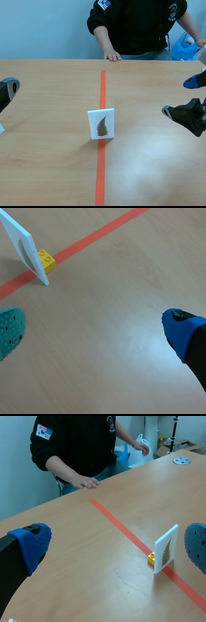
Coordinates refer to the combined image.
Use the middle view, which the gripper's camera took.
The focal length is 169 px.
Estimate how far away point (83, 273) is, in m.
0.30
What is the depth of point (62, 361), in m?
0.25
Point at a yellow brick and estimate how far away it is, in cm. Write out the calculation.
Pixel: (46, 260)
Endpoints: (43, 249), (51, 270)
Size in pixels = √((51 - 43)² + (270 - 249)²) = 22 px
Actual size ≈ 3.7 cm
Depth = focal length · actual size / size in pixels = 169 · 3.7 / 22 = 28.4 cm
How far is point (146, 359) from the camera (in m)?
0.27
